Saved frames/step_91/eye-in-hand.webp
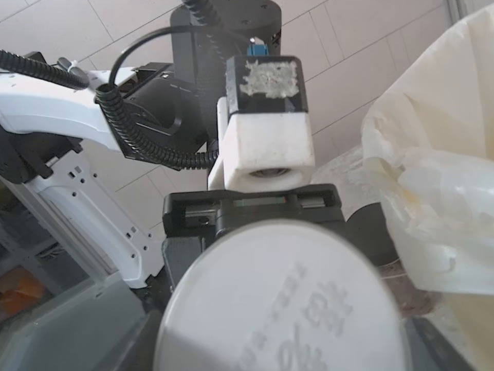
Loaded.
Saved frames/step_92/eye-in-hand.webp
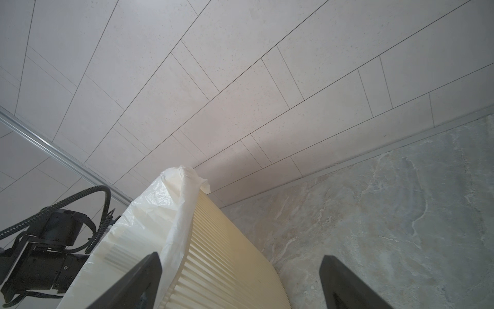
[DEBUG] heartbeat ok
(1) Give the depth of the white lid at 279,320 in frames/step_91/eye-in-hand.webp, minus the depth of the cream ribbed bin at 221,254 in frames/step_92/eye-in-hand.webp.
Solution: -151 mm
